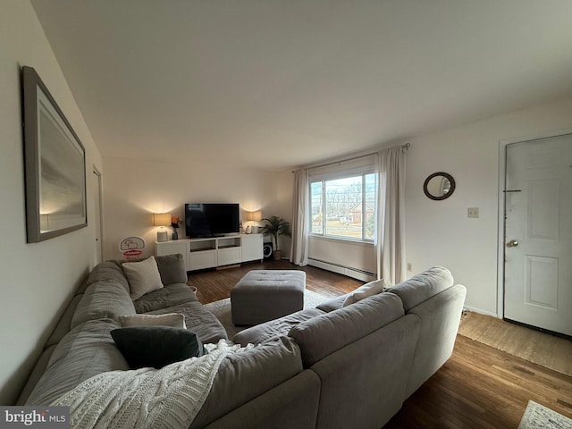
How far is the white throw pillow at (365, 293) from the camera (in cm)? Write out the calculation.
Endpoints: (343, 302), (384, 286)
True size ~ 32.8 cm
Size in the image = sqrt((384 - 343)**2 + (302 - 286)**2) = 44 px
Focal length ~ 220 px
Distance from the camera = focal length * true size / size in the image = 220 * 32.8 / 44 = 164.0 cm
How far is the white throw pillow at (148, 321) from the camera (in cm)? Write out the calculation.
Endpoints: (117, 319), (185, 321)
True size ~ 36.3 cm
Size in the image = sqrt((185 - 117)**2 + (321 - 319)**2) = 68 px
Distance from the camera = focal length * true size / size in the image = 220 * 36.3 / 68 = 117.4 cm
